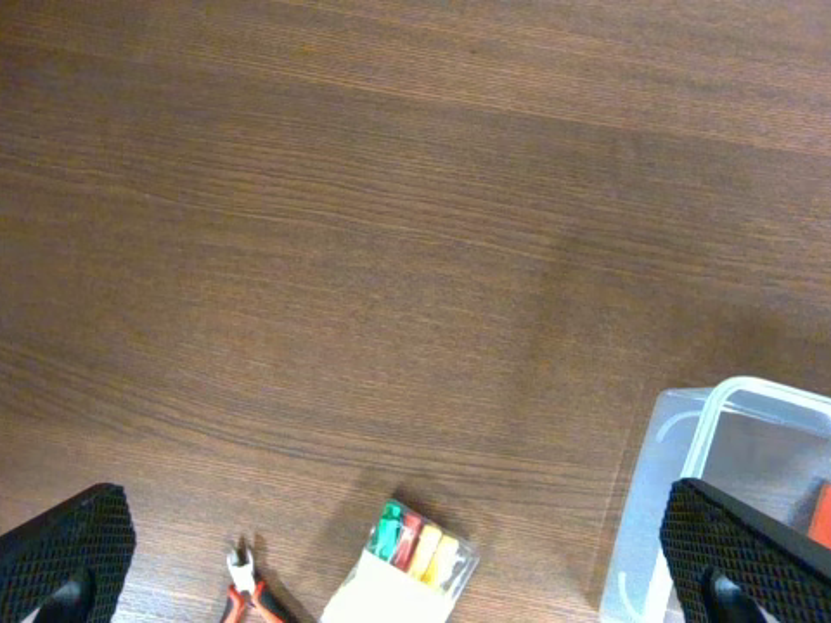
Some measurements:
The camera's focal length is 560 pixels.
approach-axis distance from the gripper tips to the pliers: 18.3cm
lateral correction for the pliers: left
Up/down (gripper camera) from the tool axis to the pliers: down
